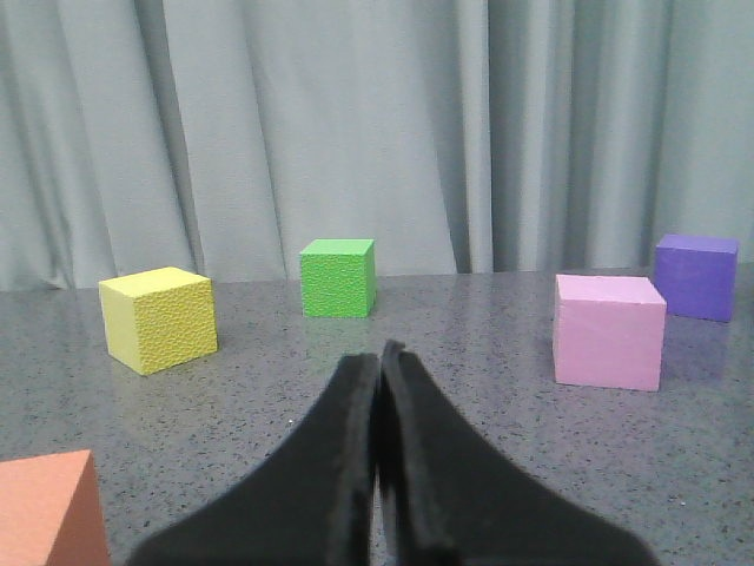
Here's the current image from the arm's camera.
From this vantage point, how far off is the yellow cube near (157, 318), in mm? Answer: 417
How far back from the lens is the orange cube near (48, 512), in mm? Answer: 180
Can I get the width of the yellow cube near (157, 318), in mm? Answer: 87
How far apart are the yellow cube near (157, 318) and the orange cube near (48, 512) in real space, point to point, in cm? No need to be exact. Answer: 25
